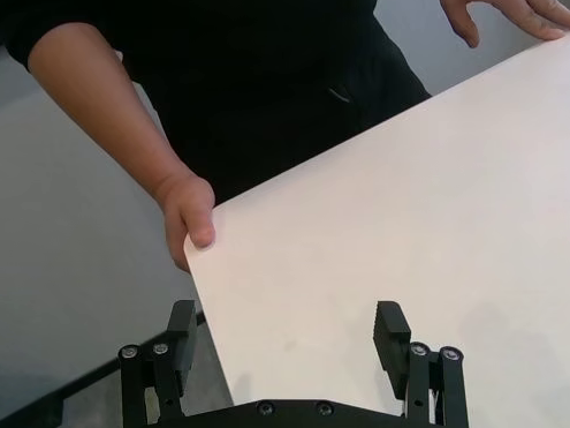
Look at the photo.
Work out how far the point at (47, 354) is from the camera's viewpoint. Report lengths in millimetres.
around 1385 mm
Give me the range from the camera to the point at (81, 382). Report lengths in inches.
around 57.3 in
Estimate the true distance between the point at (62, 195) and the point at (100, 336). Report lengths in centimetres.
around 50.3 cm
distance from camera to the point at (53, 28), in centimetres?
around 41.8 cm
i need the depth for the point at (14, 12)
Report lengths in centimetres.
around 41.0 cm
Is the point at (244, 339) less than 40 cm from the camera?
yes
